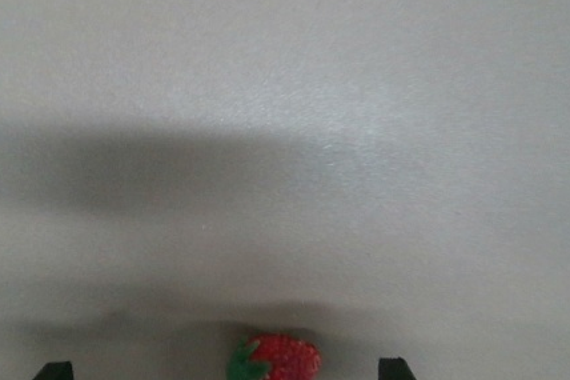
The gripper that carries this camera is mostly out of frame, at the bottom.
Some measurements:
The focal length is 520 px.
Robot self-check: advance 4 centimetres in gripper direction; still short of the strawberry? Nope.
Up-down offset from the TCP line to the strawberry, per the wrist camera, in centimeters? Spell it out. Down: one centimetre.
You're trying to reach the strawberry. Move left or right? Right.
